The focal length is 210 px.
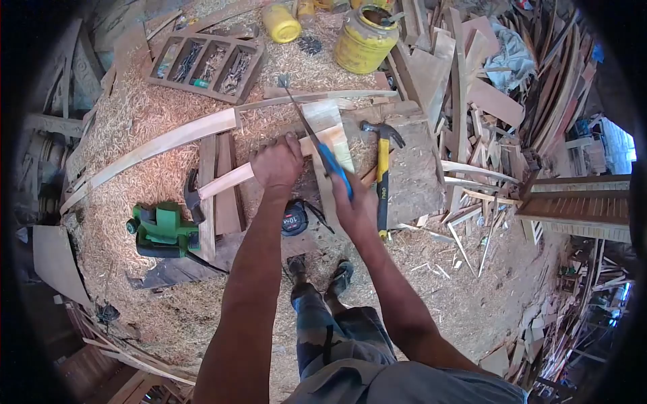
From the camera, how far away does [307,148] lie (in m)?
0.47

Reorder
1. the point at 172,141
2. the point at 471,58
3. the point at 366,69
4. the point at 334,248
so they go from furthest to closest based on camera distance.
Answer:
the point at 334,248, the point at 471,58, the point at 366,69, the point at 172,141

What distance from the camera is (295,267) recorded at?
121.9 cm

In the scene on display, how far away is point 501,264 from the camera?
1.40m

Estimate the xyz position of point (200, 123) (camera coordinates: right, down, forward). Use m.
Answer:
(-0.287, -0.186, 0.365)

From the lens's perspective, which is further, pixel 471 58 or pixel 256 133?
pixel 471 58

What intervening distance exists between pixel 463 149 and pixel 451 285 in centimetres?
106.1

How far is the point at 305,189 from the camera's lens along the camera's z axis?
53.9 centimetres

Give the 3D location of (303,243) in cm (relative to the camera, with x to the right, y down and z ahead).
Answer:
(-6.9, 9.8, 54.3)

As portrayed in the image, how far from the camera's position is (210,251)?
0.46 meters

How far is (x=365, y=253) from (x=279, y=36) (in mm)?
612

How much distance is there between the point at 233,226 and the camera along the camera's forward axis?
0.47m

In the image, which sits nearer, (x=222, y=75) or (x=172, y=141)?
(x=172, y=141)

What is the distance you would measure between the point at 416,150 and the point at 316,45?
46.4 centimetres

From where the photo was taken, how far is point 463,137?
842 millimetres

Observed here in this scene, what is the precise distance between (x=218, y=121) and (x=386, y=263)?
45.2 centimetres

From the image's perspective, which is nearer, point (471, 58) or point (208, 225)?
point (208, 225)

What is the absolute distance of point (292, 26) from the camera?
1.343 feet

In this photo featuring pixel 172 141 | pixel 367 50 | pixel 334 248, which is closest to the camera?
pixel 172 141

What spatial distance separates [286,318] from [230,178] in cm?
112.4

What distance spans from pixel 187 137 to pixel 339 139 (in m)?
0.37

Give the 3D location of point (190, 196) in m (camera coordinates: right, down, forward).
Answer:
(-0.340, -0.026, 0.421)

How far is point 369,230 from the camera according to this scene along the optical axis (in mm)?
367
